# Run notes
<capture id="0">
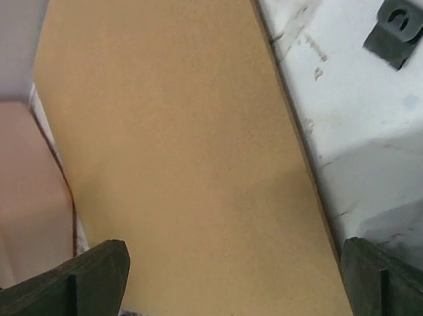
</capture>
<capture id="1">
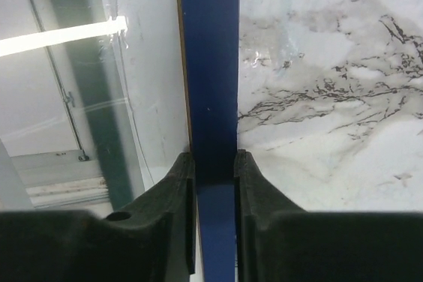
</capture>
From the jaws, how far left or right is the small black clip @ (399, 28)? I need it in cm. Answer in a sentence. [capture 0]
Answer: The lateral offset of the small black clip @ (399, 28) from the gripper fingertips is 5.0 centimetres right.
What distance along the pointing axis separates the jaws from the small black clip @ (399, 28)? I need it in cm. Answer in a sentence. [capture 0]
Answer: Along where the gripper points, the separation between its tips and the small black clip @ (399, 28) is 2.8 centimetres.
